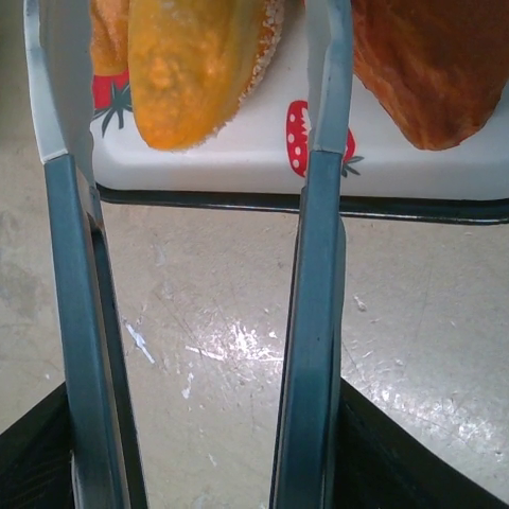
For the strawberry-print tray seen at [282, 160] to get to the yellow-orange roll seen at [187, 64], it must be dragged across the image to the left.
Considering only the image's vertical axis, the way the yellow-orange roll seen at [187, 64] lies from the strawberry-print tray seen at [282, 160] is up.
